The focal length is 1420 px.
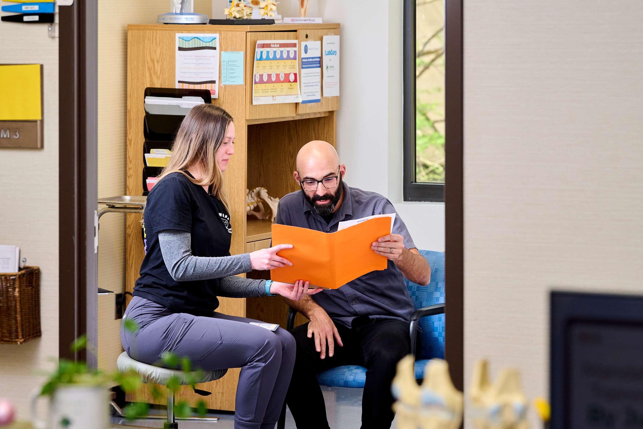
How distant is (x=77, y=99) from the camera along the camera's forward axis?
404 cm

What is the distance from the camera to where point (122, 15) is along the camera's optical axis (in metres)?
6.76

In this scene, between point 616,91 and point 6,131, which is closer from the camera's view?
point 616,91

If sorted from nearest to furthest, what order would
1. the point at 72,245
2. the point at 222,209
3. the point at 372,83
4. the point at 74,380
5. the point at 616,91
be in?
the point at 74,380, the point at 616,91, the point at 72,245, the point at 222,209, the point at 372,83

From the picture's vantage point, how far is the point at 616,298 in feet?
5.54

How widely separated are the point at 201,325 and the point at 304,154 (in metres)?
1.18

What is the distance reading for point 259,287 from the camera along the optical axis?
512 cm

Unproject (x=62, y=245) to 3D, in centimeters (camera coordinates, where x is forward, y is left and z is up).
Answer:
(409, 74, -9)

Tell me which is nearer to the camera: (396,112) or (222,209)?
(222,209)

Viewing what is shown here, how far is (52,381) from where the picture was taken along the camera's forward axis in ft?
7.07

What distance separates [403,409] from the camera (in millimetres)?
2029

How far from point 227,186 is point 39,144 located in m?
2.40

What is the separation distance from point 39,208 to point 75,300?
0.97ft

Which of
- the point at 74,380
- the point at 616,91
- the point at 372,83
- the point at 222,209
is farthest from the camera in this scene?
the point at 372,83

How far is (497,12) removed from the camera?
3.27 meters

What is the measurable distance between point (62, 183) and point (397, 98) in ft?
13.3

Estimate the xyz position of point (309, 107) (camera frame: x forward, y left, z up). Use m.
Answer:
(7.37, 0.06, 0.56)

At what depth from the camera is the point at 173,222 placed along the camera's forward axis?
15.1 feet

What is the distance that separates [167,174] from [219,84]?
5.48 feet

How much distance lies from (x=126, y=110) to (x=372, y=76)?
160 centimetres

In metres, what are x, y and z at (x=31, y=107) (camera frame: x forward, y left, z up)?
(4.11, 0.84, 0.31)

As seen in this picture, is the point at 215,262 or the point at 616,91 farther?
the point at 215,262

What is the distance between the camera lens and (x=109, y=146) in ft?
21.9
